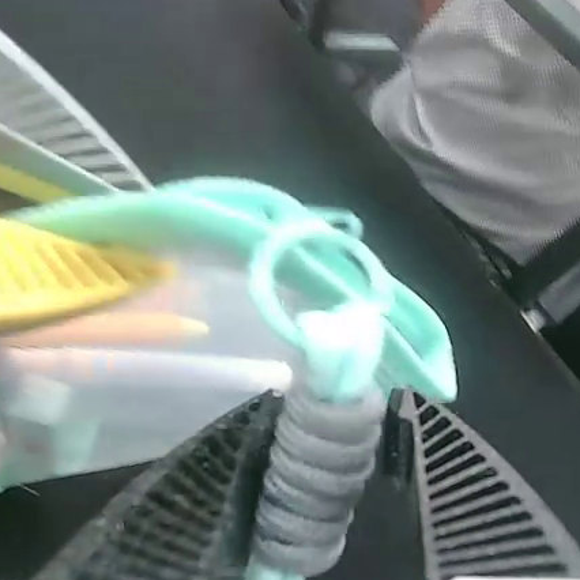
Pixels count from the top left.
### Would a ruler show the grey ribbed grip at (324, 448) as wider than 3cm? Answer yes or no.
No

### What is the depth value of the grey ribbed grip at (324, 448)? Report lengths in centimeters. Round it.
Approximately 12cm

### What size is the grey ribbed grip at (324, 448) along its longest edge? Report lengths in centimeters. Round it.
Approximately 3cm

